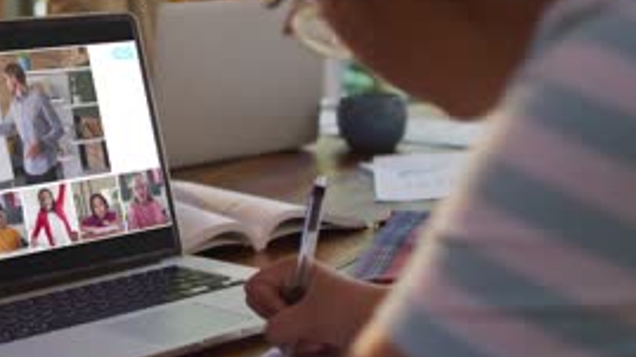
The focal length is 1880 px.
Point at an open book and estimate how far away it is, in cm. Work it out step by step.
Pixel: (242, 218)
Opposite edges: (176, 211), (365, 225)
Apparent size = √((365 − 176)² + (225 − 211)²) = 190 px
Actual size ≈ 18.8 cm
Distance from the camera = focal length × actual size / apparent size = 1880 × 18.8 / 190 = 186.0 cm
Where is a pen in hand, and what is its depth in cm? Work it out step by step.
Pixel: (306, 247)
Opposite edges: (284, 353), (322, 176)
Apparent size = √((322 − 284)² + (353 − 176)²) = 181 px
Actual size ≈ 14.9 cm
Distance from the camera = focal length × actual size / apparent size = 1880 × 14.9 / 181 = 154.8 cm
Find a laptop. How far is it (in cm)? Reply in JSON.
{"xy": [15, 209], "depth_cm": 164.5}
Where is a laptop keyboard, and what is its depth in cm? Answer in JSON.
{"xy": [86, 303], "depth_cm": 160.3}
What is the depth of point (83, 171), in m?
1.707
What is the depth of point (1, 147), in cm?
164.4
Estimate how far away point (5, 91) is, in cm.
166.2
